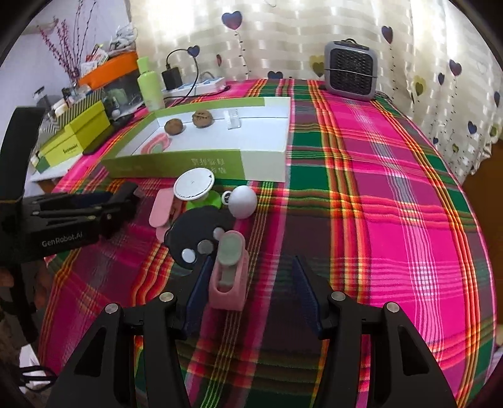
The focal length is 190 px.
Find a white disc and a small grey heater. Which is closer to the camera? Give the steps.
White disc: at (194, 183), depth: about 14.4 cm
Small grey heater: at (350, 62), depth: about 26.6 cm
Depths: 14.4 < 26.6
Closer to the camera: white disc
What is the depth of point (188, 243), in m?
0.12
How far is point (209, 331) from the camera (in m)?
0.10
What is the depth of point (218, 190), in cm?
18.0
